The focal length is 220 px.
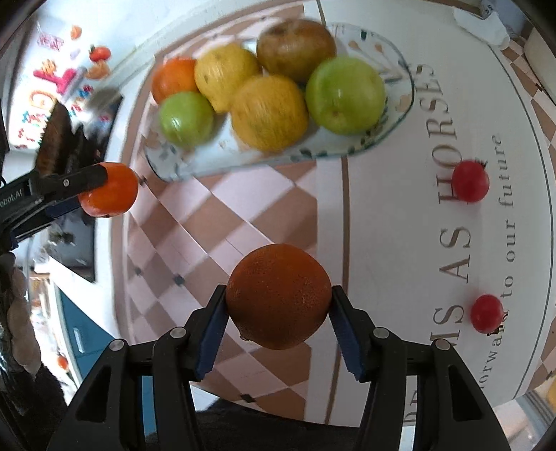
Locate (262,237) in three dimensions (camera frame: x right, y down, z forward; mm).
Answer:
(-12, 10, 181)

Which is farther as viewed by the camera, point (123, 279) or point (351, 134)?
point (123, 279)

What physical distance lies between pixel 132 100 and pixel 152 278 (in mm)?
348

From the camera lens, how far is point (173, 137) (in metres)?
0.173

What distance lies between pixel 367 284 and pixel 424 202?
0.249 ft

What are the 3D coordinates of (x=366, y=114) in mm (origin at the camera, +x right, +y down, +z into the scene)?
(53, -68, 113)

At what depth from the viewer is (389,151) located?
149mm

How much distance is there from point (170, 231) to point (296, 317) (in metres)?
0.187

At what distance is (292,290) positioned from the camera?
9.0 cm

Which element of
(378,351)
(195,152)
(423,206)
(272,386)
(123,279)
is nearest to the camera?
(378,351)

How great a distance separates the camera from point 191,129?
170 mm

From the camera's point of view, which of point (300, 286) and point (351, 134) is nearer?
point (300, 286)

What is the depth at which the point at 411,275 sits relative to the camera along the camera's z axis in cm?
13.6

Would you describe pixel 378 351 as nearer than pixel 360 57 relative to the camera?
Yes

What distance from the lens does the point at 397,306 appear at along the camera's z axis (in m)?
0.138

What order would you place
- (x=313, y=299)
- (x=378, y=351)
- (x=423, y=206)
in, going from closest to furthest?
(x=378, y=351) → (x=313, y=299) → (x=423, y=206)

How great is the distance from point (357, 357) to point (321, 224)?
11.2 cm

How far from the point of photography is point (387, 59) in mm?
129

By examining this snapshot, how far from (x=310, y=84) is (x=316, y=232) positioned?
10.7cm

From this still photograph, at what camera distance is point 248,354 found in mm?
178

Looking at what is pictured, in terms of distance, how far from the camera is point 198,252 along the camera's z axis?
0.673ft

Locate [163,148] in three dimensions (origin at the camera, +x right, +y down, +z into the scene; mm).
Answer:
(-130, -89, 217)

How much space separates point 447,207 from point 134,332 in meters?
0.397
